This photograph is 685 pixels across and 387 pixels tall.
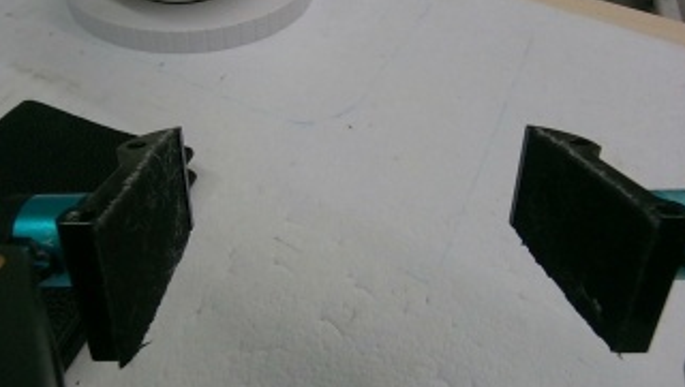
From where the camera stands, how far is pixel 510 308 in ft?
0.603

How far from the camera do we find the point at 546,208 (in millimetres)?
104

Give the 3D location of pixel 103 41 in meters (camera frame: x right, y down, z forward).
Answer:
(-0.145, -0.092, 0.270)

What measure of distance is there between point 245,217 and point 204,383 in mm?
70

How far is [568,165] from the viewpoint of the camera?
97mm

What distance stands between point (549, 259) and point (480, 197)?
0.116m

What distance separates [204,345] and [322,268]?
53 mm

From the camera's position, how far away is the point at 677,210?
3.02 inches

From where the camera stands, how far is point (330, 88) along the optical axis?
0.846 ft

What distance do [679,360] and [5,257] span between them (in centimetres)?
21.0

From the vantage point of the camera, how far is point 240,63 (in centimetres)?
26.6

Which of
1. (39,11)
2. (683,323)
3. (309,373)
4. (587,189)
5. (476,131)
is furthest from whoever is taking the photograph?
(39,11)

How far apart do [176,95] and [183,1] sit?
7.1cm

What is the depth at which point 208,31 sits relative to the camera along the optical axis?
0.264 metres

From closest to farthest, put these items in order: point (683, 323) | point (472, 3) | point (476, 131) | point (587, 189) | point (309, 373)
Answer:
point (587, 189) < point (309, 373) < point (683, 323) < point (476, 131) < point (472, 3)

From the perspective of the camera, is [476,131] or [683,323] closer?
[683,323]

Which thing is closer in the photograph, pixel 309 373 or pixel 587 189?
pixel 587 189

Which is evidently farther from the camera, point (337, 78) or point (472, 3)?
point (472, 3)

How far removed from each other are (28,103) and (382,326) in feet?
0.604

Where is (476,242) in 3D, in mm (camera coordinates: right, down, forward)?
(56, 21, 202)

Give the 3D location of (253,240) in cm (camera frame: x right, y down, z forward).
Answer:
(-3.7, 2.0, 19.2)

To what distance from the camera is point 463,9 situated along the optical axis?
322mm

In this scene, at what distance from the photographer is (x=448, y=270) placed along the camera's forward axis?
7.54 inches
